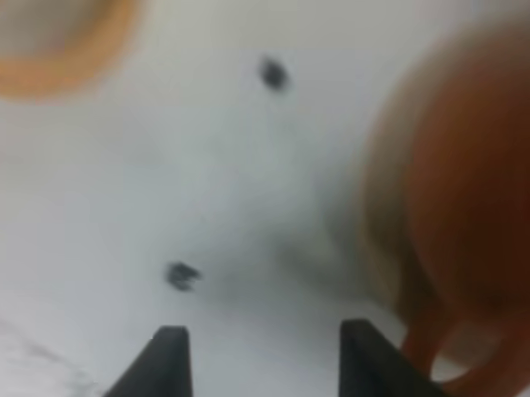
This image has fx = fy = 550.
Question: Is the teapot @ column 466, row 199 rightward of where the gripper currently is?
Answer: yes

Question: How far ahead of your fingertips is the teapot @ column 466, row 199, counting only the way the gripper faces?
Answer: approximately 5.7 cm

